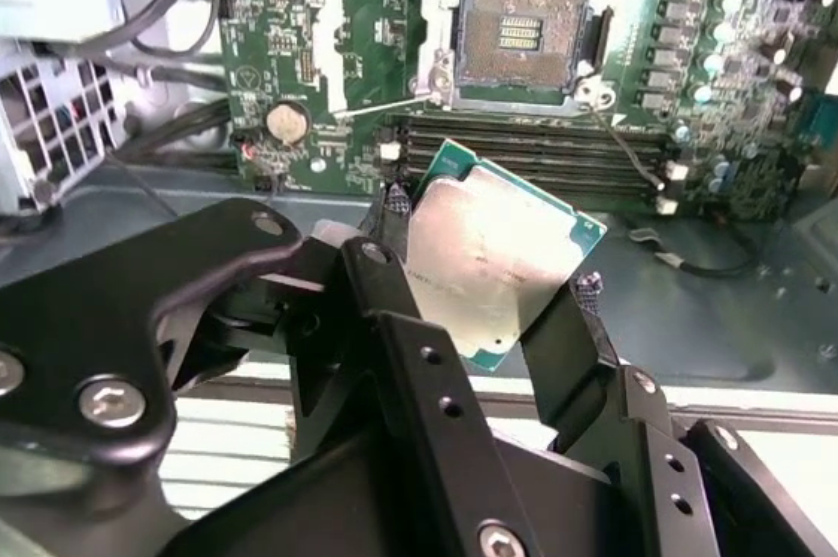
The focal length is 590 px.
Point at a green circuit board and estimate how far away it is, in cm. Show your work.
Position in the image: (683, 14)
Edge pixels: (228, 77), (802, 77)
Apparent size = 802 - 228 = 574 px
Actual size ≈ 28.1 cm
Distance = focal length × actual size / apparent size = 590 × 28.1 / 574 = 28.9 cm
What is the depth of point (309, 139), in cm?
31.1
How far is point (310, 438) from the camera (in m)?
0.103
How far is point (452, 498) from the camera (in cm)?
6.6
